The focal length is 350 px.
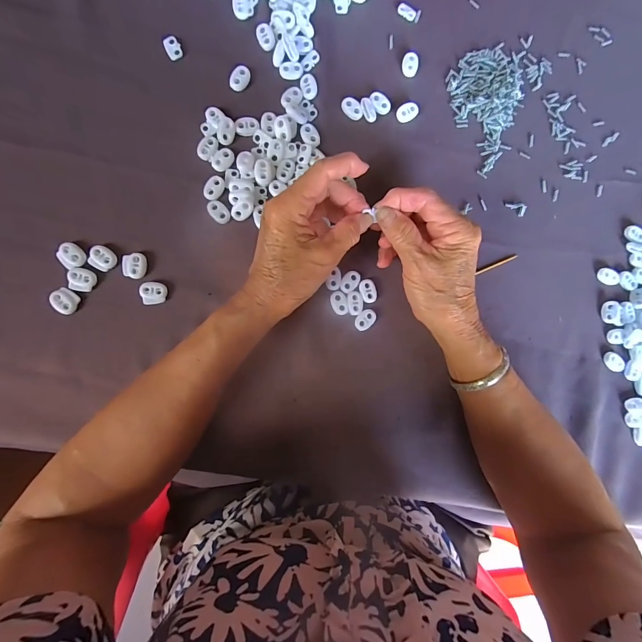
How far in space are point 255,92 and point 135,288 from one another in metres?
0.210

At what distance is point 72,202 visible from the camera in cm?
30.3

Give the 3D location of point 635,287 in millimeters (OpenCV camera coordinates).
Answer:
(336, -36, 368)

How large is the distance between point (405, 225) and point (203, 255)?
0.585ft

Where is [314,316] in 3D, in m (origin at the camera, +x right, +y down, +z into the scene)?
(-0.006, -0.004, 0.322)

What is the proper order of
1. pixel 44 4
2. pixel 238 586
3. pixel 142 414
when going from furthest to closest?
1. pixel 44 4
2. pixel 142 414
3. pixel 238 586

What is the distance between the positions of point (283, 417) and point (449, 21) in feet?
1.410

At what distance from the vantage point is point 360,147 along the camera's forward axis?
1.116 feet

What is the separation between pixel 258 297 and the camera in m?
0.263

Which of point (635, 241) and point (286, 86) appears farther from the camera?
point (635, 241)

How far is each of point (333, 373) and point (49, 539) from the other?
232 mm

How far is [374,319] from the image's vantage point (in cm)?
32.9

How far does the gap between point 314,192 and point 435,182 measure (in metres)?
0.159

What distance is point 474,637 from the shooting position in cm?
19.6

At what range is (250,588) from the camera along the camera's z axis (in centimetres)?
20.1

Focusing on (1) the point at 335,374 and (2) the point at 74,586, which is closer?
(2) the point at 74,586

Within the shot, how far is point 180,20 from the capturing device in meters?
0.322

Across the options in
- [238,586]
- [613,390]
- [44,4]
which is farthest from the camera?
[613,390]

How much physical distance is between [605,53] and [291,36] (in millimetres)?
340

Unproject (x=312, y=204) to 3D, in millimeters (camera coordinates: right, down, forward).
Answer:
(-6, -88, 261)

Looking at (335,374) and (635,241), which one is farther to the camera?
(635,241)

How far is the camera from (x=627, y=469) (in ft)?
1.186

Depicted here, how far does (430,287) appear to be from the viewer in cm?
27.4
